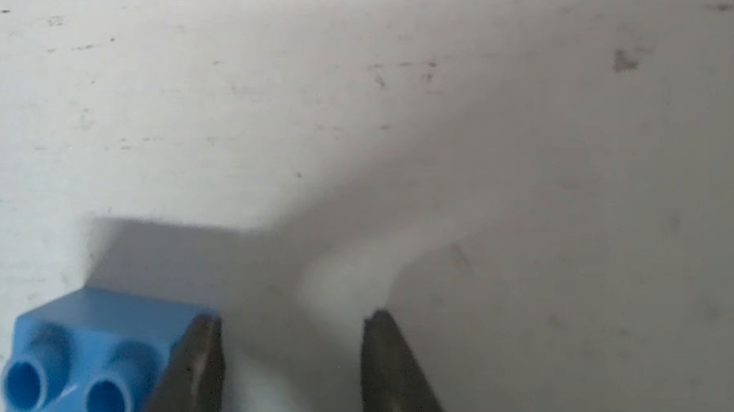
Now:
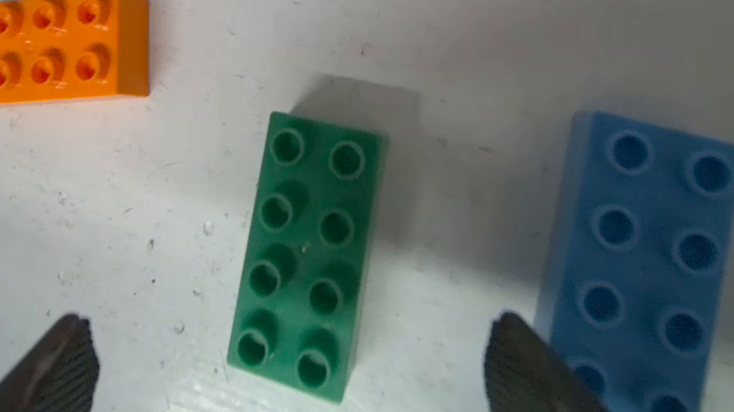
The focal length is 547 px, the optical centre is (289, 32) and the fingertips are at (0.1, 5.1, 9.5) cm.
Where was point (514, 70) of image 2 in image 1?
[17, 244]
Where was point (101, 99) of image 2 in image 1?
out of view
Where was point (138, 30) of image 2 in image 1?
out of view
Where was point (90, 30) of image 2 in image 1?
out of view
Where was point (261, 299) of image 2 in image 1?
out of view
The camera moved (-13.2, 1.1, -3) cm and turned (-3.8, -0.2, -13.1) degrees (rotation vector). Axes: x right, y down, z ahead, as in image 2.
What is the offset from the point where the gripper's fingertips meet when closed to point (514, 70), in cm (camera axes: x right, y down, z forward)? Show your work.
Match in image 1: (17, 244)
Lens distortion: small
With the camera's turn undone = (17, 244) rotated by (3.8, 0.2, 13.1) degrees = (-11, 138)
Shift in x = -11 − 514 = -525 px
Pixels from centre = -11 − 289 = -300 px
Depth = (focal length × move right − pixels from centre × move ahead) / shift = (547 × (-13.2) − (-300) × (-3)) / (-525) = (-7220.4 − 900) / (-525) = -8120.4 / (-525) = 15.5 cm
Right of the camera = (x − centre x) × depth / focal length = (514 − 289) × 15.5 / 547 = 6.4 cm
Down from the camera = (y − centre y) × depth / focal length = (70 − 32) × 15.5 / 547 = 1.1 cm
Offset = (right, down, depth) − fingertips = (6.4, 1.1, 15.5) − (0.1, 5.1, 9.5) = (6.3, -4.0, 6.0) cm
Would the fingertips close on that exact spot? no
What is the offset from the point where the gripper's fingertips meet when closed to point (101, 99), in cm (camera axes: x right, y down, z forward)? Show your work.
Match in image 1: out of view, so can't triangulate
Depth by eye ≈ 17.0 cm
Right of the camera = (x − centre x) × depth / focal length = (101 − 289) × 17.0 / 547 = -5.8 cm
Down from the camera = (y − centre y) × depth / focal length = (99 − 32) × 17.0 / 547 = 2.1 cm
Offset = (right, down, depth) − fingertips = (-5.8, 2.1, 17.0) − (0.1, 5.1, 9.5) = (-5.9, -3.0, 7.5) cm
Would the fingertips close on that exact spot? no
